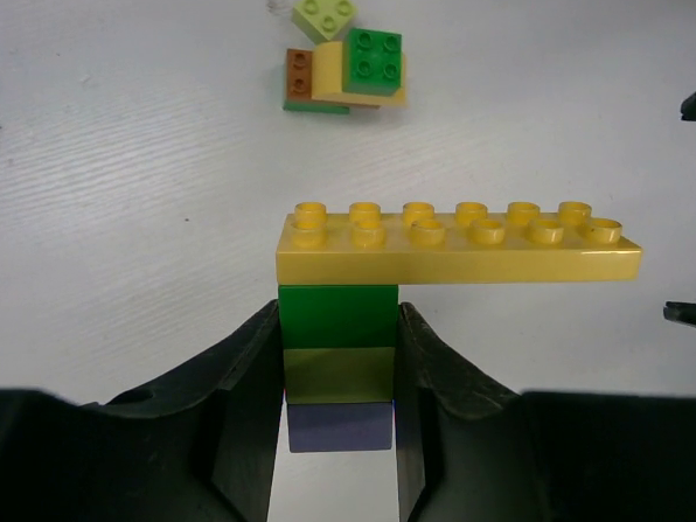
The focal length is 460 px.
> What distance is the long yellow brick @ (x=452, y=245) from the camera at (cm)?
11.7 cm
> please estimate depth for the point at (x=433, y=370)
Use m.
0.089 m
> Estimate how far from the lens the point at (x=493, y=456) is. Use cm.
4.9 cm
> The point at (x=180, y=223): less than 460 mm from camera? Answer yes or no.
yes
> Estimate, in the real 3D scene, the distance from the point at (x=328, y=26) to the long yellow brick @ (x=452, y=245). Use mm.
241 mm
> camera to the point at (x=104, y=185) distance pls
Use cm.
29.0 cm
